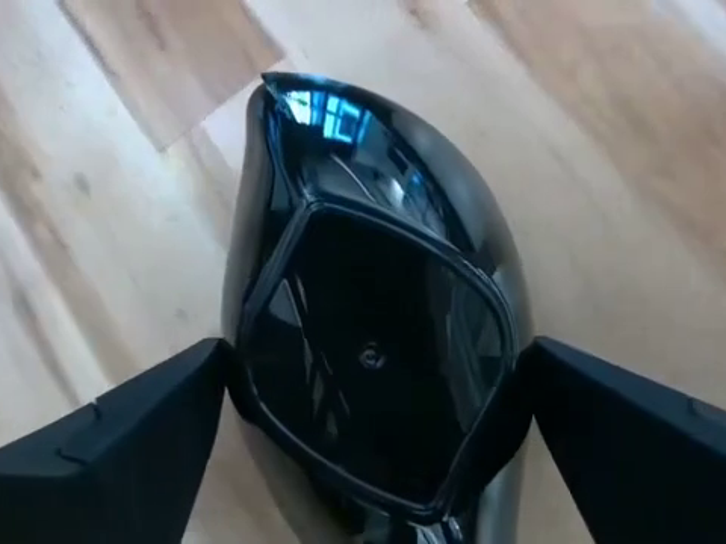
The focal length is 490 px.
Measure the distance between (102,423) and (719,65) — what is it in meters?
0.144

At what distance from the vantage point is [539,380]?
100 millimetres

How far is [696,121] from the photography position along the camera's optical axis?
11.5cm

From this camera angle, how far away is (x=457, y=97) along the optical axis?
122 mm

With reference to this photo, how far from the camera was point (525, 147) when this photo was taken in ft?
0.388

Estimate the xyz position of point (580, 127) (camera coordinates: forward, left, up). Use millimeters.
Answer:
(117, -51, 34)

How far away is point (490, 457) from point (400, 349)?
26 mm

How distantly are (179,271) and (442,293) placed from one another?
0.071 metres

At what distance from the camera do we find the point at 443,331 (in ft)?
0.292

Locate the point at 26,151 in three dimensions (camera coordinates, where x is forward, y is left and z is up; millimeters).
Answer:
(134, 97, 35)

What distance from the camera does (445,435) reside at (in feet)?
0.291

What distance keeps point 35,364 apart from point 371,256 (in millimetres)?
101

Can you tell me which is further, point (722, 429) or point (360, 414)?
point (360, 414)

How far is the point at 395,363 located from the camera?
0.089m

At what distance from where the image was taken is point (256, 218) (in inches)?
3.69

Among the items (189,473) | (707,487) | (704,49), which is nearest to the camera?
(707,487)

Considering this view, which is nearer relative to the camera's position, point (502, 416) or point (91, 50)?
point (502, 416)
